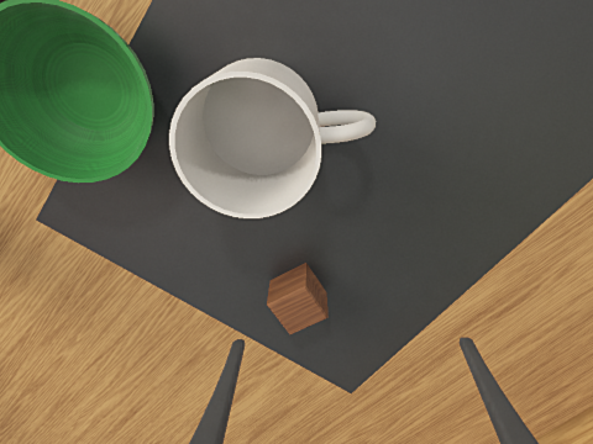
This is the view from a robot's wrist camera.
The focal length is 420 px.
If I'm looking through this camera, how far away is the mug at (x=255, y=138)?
31.7 cm.
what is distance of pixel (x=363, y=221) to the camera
35.0 cm.
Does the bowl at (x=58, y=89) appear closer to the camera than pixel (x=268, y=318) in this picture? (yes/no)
Yes.
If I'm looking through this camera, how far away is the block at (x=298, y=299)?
34.2 cm.
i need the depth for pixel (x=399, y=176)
33.2 cm.
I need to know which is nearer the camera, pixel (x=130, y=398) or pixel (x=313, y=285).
Pixel (x=313, y=285).
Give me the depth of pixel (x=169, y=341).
41.5 cm.
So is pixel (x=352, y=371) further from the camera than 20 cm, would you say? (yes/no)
Yes.
